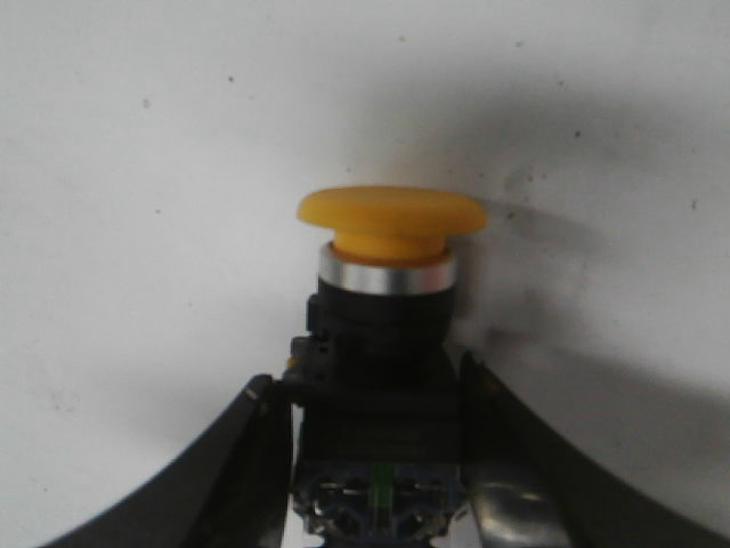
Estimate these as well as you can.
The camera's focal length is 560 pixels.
distance camera to point (177, 531):
7 cm.
depth at point (457, 300):
14 cm.
d(point (724, 370), point (392, 74)):
10 cm.
more distant: point (583, 530) or point (682, 288):
Point (682, 288).
camera depth of point (392, 74):
13 cm.
sensor-to-point (683, 96) distance:
12 cm.
Distance (point (583, 530), point (682, 288)):
9 cm.
